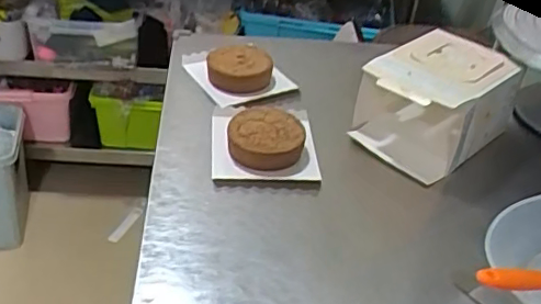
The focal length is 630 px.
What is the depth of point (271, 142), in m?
0.78
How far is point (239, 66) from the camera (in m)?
0.91
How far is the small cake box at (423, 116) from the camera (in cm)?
84.1
